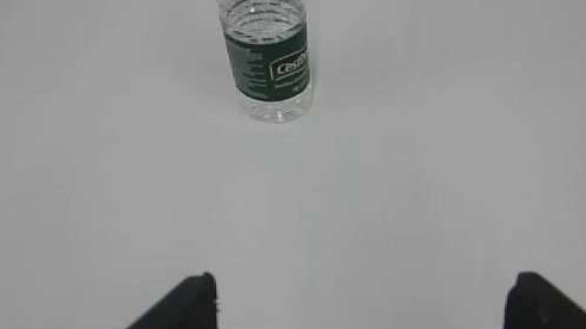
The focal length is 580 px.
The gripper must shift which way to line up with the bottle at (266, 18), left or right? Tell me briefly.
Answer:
In the photo, the bottle at (266, 18) is found to the left of the gripper.
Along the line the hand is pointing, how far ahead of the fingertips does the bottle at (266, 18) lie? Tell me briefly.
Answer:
The along-axis distance from the fingertips to the bottle at (266, 18) works out to 29.5 centimetres.
